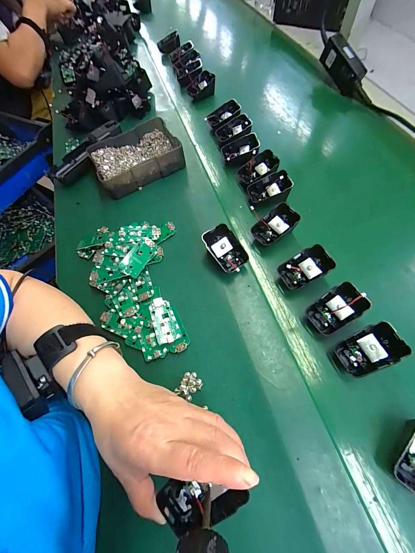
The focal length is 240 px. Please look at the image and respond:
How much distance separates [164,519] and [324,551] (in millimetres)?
156

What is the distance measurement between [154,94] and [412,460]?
812 mm

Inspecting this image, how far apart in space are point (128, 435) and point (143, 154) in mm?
492

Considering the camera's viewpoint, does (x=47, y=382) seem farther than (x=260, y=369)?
No

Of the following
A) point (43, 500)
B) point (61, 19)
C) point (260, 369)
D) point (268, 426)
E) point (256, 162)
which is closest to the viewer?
point (43, 500)

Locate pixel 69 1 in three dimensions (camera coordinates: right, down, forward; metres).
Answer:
(-0.398, -0.794, 0.704)

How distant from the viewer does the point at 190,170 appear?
1.553 ft

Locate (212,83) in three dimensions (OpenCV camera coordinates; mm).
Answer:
(12, -466, 589)

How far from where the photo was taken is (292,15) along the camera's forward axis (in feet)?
2.43

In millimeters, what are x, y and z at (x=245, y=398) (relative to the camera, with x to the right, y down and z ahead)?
(45, 144, 289)

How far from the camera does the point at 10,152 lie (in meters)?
0.69

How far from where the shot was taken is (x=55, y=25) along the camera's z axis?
0.79 m

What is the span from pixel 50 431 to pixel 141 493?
96mm

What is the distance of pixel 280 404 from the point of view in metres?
0.28

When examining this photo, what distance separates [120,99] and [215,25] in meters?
1.11

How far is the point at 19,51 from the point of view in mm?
626

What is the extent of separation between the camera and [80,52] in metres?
0.70

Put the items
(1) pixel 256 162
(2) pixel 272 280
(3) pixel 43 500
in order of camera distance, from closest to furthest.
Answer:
(3) pixel 43 500 < (2) pixel 272 280 < (1) pixel 256 162

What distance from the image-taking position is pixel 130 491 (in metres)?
0.19

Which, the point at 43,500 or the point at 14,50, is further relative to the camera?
the point at 14,50

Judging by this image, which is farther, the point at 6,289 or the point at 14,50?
the point at 14,50

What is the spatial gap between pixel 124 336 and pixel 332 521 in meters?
0.29

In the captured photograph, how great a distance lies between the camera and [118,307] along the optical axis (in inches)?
13.83
